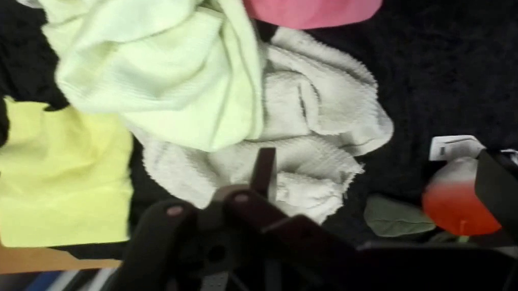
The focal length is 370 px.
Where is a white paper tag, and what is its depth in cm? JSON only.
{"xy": [451, 147], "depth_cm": 39.4}
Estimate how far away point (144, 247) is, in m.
0.09
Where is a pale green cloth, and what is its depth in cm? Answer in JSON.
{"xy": [150, 34], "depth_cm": 27.2}
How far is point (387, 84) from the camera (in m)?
0.36
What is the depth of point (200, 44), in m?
0.28
